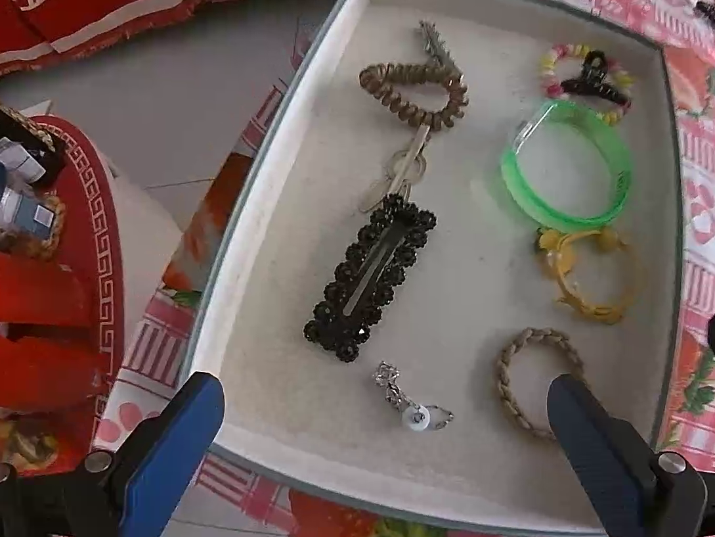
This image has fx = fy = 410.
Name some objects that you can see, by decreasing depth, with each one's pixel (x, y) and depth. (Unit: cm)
- colorful beaded bracelet: [553, 73]; 21.8 cm
- black beaded hair clip: [591, 81]; 20.6 cm
- green plastic bracelet: [616, 156]; 20.2 cm
- brown braided bracelet: [379, 81]; 20.0 cm
- black beaded hair clip: [374, 265]; 18.6 cm
- yellow hair tie: [559, 257]; 18.5 cm
- brown braided bracelet: [528, 336]; 18.0 cm

